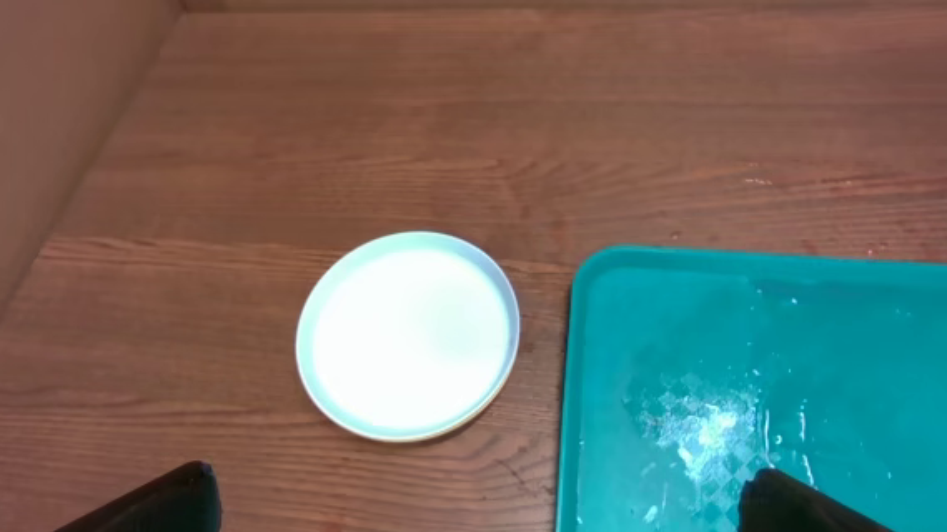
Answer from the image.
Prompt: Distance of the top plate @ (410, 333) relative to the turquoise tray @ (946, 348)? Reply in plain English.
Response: Just about 42.9 cm.

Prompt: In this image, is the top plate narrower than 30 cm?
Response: Yes.

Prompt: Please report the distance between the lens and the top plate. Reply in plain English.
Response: The camera is 46.4 cm from the top plate.

